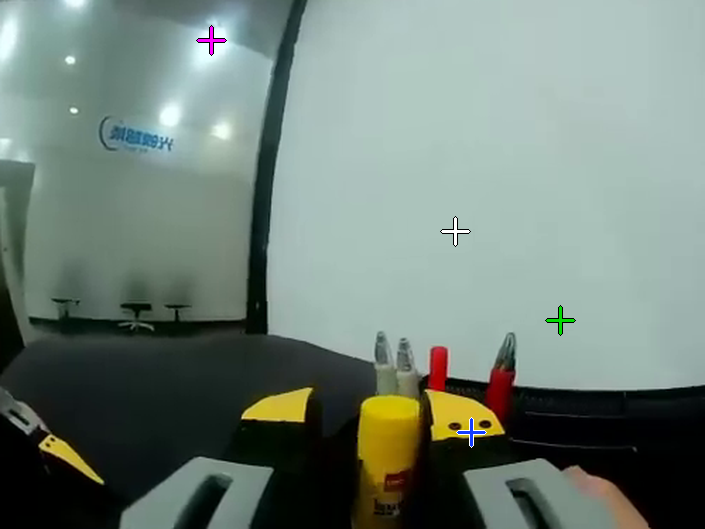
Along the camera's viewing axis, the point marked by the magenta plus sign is 0.716 metres out.
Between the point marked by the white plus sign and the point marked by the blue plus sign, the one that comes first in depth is the point marked by the blue plus sign.
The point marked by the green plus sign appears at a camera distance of 0.349 metres.
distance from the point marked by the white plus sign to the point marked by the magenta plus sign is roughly 0.991 metres
